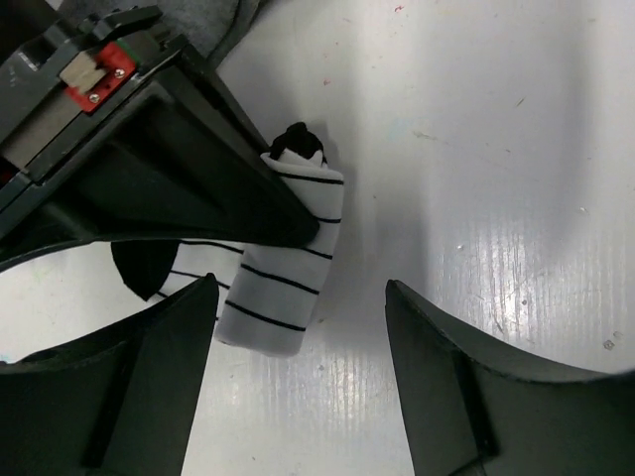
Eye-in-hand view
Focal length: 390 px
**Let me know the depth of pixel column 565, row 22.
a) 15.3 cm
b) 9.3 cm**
a)

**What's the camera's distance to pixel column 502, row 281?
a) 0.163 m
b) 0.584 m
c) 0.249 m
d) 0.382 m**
a)

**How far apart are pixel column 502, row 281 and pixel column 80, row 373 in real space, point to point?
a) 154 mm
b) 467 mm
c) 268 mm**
a)

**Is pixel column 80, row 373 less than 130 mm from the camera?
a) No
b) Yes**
b)

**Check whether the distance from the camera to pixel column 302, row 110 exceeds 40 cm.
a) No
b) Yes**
a)

